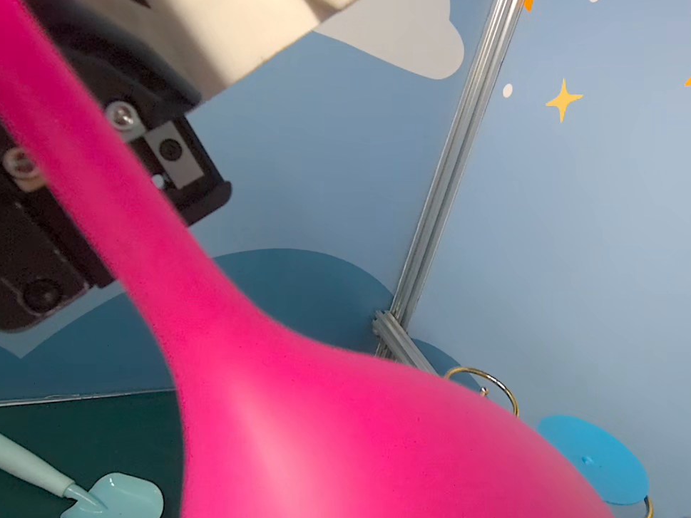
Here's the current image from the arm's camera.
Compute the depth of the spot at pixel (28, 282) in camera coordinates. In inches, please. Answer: 5.1 inches.
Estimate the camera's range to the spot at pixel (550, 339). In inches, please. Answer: 24.7 inches.
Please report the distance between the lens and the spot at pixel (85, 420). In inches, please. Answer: 27.3 inches.
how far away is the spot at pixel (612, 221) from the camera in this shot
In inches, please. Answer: 21.9 inches.
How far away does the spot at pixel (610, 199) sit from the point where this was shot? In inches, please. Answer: 22.1 inches.
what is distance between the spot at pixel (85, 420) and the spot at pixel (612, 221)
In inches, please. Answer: 28.2 inches.
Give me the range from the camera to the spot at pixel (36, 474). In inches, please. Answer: 23.2 inches.
